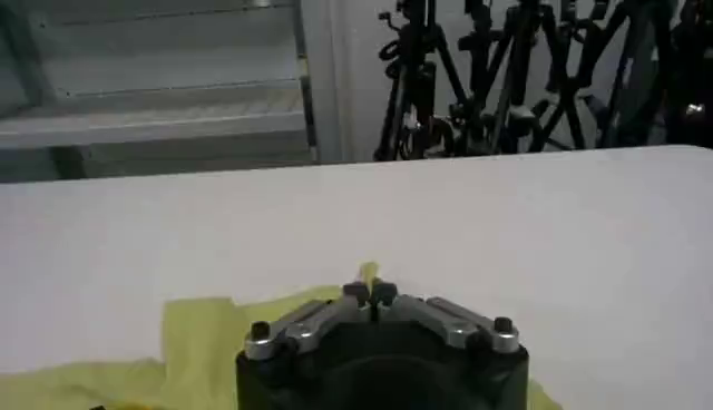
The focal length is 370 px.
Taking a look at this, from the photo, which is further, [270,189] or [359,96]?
[359,96]

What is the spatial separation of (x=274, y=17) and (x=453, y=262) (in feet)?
3.525

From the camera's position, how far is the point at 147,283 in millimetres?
249

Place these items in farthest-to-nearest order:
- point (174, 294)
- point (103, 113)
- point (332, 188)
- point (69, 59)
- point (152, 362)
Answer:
point (69, 59)
point (103, 113)
point (332, 188)
point (174, 294)
point (152, 362)

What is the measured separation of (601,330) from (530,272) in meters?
0.051

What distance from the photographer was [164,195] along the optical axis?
367 mm

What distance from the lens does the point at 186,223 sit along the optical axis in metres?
0.317

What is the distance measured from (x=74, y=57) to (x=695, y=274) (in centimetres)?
151.7

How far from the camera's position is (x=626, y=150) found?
0.386 metres

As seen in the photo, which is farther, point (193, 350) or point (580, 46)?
point (580, 46)

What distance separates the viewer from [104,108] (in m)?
1.023

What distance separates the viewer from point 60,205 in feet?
1.202

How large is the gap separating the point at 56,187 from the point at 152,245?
0.212m

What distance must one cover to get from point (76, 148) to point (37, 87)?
0.206 m

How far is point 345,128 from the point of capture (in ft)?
4.524

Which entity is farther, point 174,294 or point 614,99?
point 614,99

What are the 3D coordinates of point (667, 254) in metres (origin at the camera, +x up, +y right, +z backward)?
(-0.028, 0.200, -0.237)

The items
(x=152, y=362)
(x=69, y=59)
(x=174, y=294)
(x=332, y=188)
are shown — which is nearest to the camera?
(x=152, y=362)

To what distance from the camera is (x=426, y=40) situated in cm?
78.2

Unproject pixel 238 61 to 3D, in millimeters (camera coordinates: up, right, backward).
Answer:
(464, -377, -1135)

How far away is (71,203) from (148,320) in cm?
23.2

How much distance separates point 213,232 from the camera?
301 millimetres

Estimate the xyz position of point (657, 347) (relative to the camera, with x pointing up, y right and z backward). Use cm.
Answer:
(-6.6, 14.5, -17.8)
